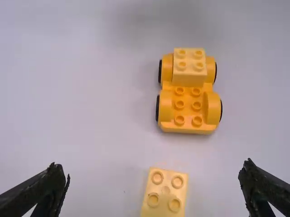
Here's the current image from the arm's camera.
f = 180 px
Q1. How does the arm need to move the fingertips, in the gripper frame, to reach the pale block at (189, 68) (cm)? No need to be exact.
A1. 4 centimeters right, 3 centimeters up and 10 centimeters forward.

